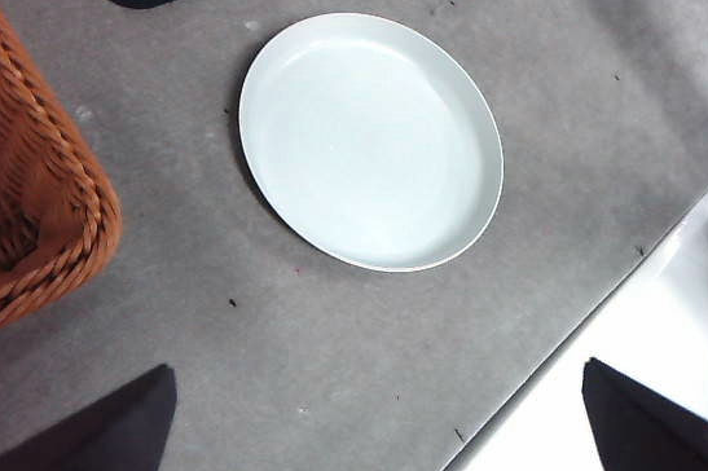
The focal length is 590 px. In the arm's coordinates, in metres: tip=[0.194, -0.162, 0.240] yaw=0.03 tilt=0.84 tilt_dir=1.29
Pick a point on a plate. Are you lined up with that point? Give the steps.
Plate: at (369, 132)
Where the gripper would land, going straight down: (247, 456)
Gap right in the image ≈ 0.061 m
Gap up in the image ≈ 0.208 m
Image right, in the arm's axes = (cos(yaw), sin(yaw)) = (cos(0.03), sin(0.03)) = (1.000, 0.030)
Image up, in the arm's axes = (-sin(yaw), cos(yaw)) = (-0.030, 1.000)
Move = gap right · image right + gap up · image up = 0.061 · (1.000, 0.030) + 0.208 · (-0.030, 1.000) = (0.055, 0.210) m
Target = tip + move = (0.194, -0.162) + (0.055, 0.210) = (0.249, 0.048) m
Distance to move = √(0.055² + 0.210²) = 0.217 m
Lined up (within 0.02 m)? 0.217 ≥ 0.02, so no
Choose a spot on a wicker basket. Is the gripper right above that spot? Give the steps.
Wicker basket: at (39, 216)
Where the gripper would land, going straight down: (247, 456)
Gap right in the image ≈ -0.116 m
Gap up in the image ≈ 0.106 m
Image right, in the arm's axes = (cos(yaw), sin(yaw)) = (cos(0.03), sin(0.03)) = (1.000, 0.030)
Image up, in the arm's axes = (-sin(yaw), cos(yaw)) = (-0.030, 1.000)
Move = gap right · image right + gap up · image up = -0.116 · (1.000, 0.030) + 0.106 · (-0.030, 1.000) = (-0.119, 0.103) m
Target = tip + move = (0.194, -0.162) + (-0.119, 0.103) = (0.075, -0.059) m
Distance to move = √((-0.119)² + 0.103²) = 0.157 m
Lined up (within 0.02 m)? 0.157 ≥ 0.02, so no
